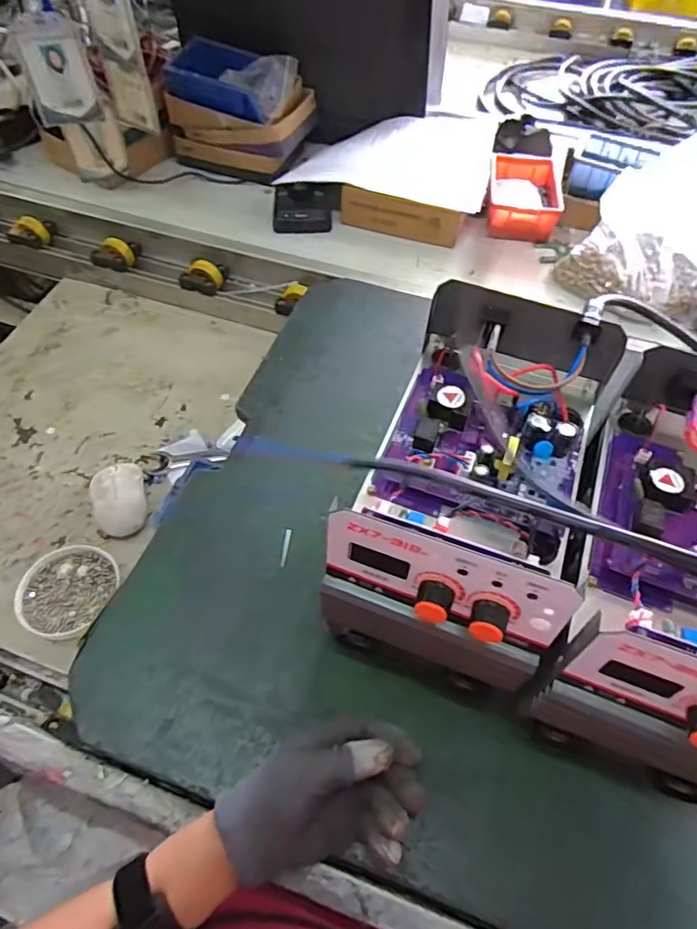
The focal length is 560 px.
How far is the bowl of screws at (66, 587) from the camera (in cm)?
57.9
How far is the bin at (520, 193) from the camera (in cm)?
83.0
